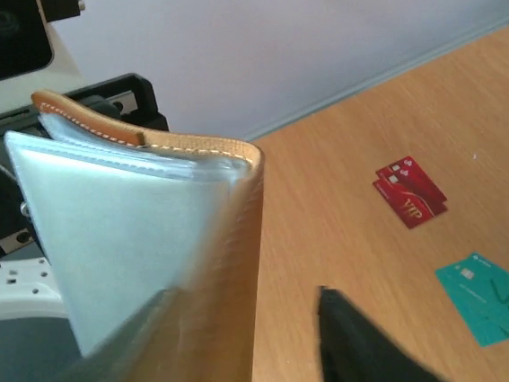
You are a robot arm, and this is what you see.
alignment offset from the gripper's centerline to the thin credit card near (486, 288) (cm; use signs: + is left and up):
-25.1, -19.0
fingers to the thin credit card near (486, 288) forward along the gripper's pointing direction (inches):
8.5
